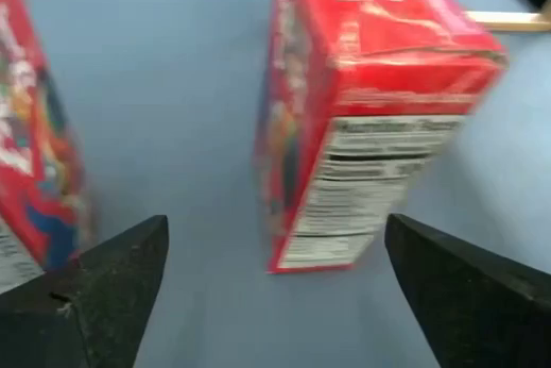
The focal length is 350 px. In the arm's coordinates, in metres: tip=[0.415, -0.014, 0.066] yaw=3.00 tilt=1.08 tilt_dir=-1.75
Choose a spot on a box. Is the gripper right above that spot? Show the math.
Box: pixel (385, 65)
Spot straight below the gripper: (262, 311)
Gap right in the picture ≈ 0.013 m
Gap up in the picture ≈ 0.006 m
Picture right, in the arm's axes = (cos(yaw), sin(yaw)) = (cos(3.00), sin(3.00)) = (-0.990, 0.141)
Picture up, in the arm's axes = (-sin(yaw), cos(yaw)) = (-0.141, -0.990)
Move = gap right × picture right + gap up × picture up = 0.013 × (-0.990, 0.141) + 0.006 × (-0.141, -0.990) = (-0.014, -0.004) m
Target = tip + move = (0.415, -0.014) + (-0.014, -0.004) = (0.401, -0.018) m
Distance to move = √((-0.014)² + (-0.004)²) = 0.015 m
Lined up (within 0.02 m)? 0.015 < 0.02, so yes
